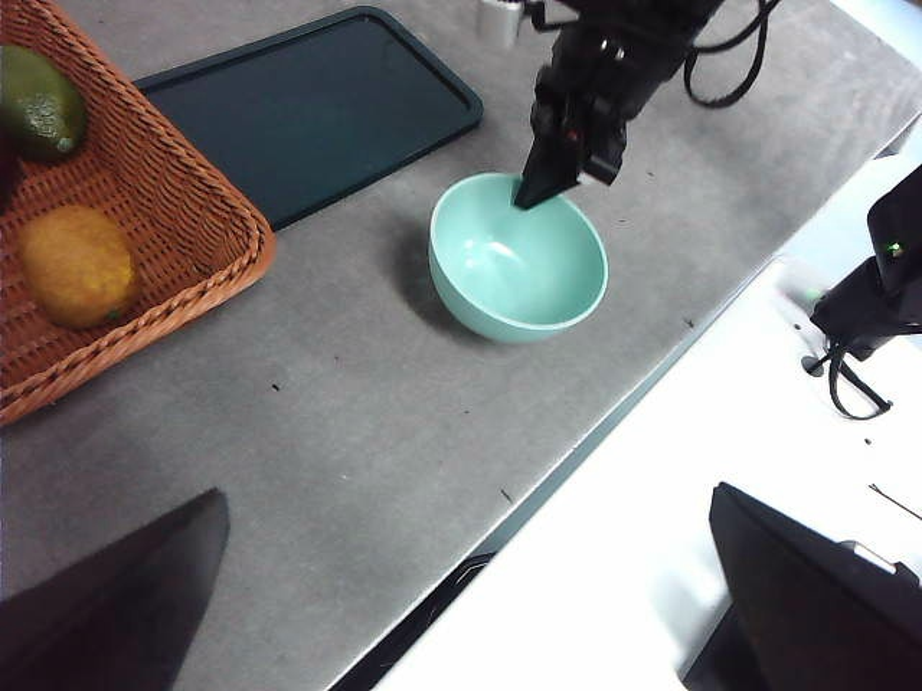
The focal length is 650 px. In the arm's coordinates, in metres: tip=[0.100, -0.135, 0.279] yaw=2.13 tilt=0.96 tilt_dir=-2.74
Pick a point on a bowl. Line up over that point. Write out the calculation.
Bowl: pixel (517, 265)
Going straight down, the gripper lands at: (365, 681)
Gap right in the picture: about 0.085 m
Gap up in the picture: about 0.271 m
Picture right, in the arm's axes = (cos(yaw), sin(yaw)) = (cos(2.13), sin(2.13)) = (-0.531, 0.848)
Picture up, in the arm's axes = (-sin(yaw), cos(yaw)) = (-0.848, -0.531)
Move = gap right * picture right + gap up * picture up = 0.085 * (-0.531, 0.848) + 0.271 * (-0.848, -0.531) = (-0.275, -0.072) m
New position = tip + move = (0.100, -0.135) + (-0.275, -0.072) = (-0.175, -0.207) m
Length of the move = sqrt((-0.275)^2 + (-0.072)^2) = 0.284 m
Lined up before the move (within 0.02 m)? 0.284 >= 0.02, so no
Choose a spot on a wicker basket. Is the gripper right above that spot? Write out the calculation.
Wicker basket: pixel (146, 189)
Going straight down, the gripper lands at: (365, 681)
Gap right in the picture: about -0.168 m
Gap up in the picture: about 0.277 m
Picture right, in the arm's axes = (cos(yaw), sin(yaw)) = (cos(2.13), sin(2.13)) = (-0.531, 0.848)
Picture up, in the arm's axes = (-sin(yaw), cos(yaw)) = (-0.848, -0.531)
Move = gap right * picture right + gap up * picture up = -0.168 * (-0.531, 0.848) + 0.277 * (-0.848, -0.531) = (-0.146, -0.290) m
New position = tip + move = (0.100, -0.135) + (-0.146, -0.290) = (-0.046, -0.425) m
Length of the move = sqrt((-0.146)^2 + (-0.290)^2) = 0.325 m
Lined up (within 0.02 m)? 0.325 >= 0.02, so no
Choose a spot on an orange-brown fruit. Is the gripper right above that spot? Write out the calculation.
Orange-brown fruit: pixel (75, 265)
Going straight down, the gripper lands at: (365, 681)
Gap right in the picture: about -0.176 m
Gap up in the picture: about 0.188 m
Picture right, in the arm's axes = (cos(yaw), sin(yaw)) = (cos(2.13), sin(2.13)) = (-0.531, 0.848)
Picture up, in the arm's axes = (-sin(yaw), cos(yaw)) = (-0.848, -0.531)
Move = gap right * picture right + gap up * picture up = -0.176 * (-0.531, 0.848) + 0.188 * (-0.848, -0.531) = (-0.066, -0.249) m
New position = tip + move = (0.100, -0.135) + (-0.066, -0.249) = (0.034, -0.384) m
Length of the move = sqrt((-0.066)^2 + (-0.249)^2) = 0.258 m
Lined up (within 0.02 m)? 0.258 >= 0.02, so no
